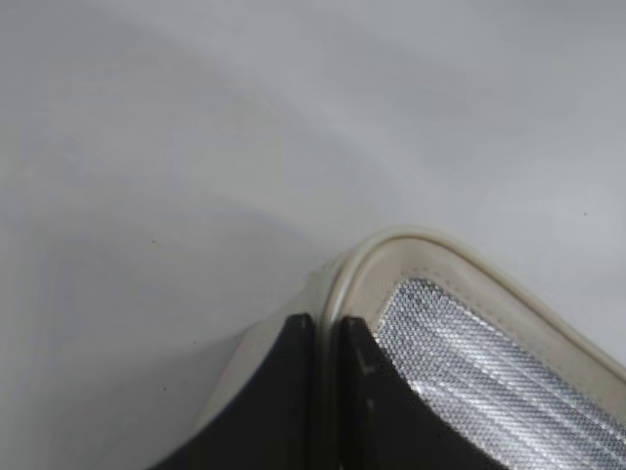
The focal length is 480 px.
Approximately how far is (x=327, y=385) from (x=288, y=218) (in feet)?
0.540

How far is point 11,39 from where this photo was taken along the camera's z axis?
10.21 inches

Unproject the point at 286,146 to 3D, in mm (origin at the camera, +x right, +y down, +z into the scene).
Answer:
(-16, -43, 281)

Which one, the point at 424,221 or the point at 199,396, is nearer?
the point at 199,396

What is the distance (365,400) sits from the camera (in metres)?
0.080

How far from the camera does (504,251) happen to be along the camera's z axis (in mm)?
297

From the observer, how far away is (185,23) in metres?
0.289

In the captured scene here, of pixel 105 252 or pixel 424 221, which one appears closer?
pixel 105 252

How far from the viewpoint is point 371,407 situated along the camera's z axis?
0.078 m

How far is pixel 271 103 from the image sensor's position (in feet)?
0.944

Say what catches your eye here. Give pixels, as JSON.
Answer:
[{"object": "bag", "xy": [450, 294]}]

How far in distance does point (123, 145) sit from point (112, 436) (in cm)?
14.2

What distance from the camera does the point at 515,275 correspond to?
0.962ft

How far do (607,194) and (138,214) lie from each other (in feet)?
0.996

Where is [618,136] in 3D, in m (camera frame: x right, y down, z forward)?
(0.221, -0.060, 0.352)

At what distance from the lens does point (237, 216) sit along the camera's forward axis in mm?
261

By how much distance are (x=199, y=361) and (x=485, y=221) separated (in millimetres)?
188

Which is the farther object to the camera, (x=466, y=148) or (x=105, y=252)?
(x=466, y=148)
